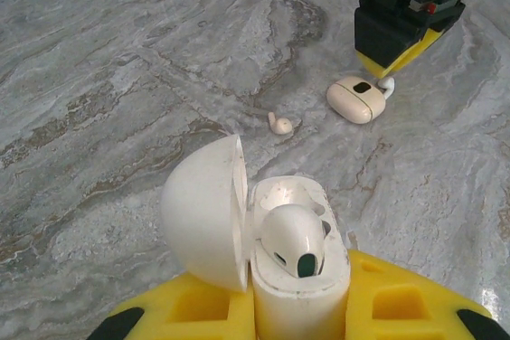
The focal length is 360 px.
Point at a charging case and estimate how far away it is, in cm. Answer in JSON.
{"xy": [212, 224], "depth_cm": 6.4}
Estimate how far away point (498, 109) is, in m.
0.358
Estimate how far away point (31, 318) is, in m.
0.227
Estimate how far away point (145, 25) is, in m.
0.441
